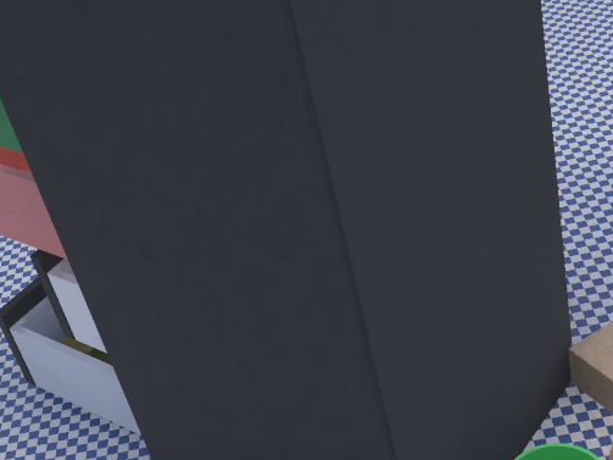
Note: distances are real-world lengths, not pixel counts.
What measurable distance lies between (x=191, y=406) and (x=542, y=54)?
1.288 feet

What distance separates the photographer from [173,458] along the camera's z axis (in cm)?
100.4

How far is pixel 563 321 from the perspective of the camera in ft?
3.18

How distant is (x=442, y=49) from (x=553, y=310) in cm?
32.2

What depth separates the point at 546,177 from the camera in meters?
0.87

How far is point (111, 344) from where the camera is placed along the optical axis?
941 mm

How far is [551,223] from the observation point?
902 mm

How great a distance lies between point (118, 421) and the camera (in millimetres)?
1069

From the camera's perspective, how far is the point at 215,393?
880mm

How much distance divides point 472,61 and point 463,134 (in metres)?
0.05

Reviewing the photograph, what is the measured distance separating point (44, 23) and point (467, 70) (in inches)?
10.84

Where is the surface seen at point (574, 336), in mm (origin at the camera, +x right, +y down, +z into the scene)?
(250, 99, 1057)

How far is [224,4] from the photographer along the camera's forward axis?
0.60 meters

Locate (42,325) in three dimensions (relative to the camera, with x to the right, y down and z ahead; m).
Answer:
(-0.264, 0.095, 1.119)

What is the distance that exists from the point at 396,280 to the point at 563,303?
0.930 feet

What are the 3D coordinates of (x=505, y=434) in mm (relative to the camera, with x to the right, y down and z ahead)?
(162, 167, 923)

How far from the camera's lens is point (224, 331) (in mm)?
812
